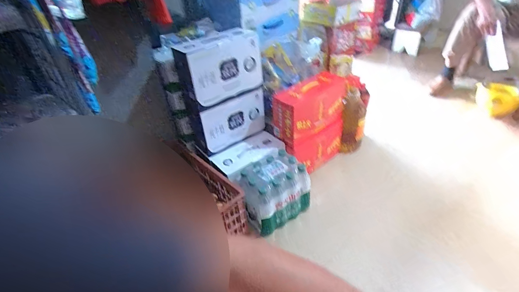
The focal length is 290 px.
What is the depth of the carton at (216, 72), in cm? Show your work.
Endpoints: (178, 78), (260, 54)
Physical span ~ 32.8 cm
Apparent span = sqrt((260 - 178)**2 + (78 - 54)**2) = 85 px
Depth = focal length * physical span / apparent span = 290 * 32.8 / 85 = 111.9 cm
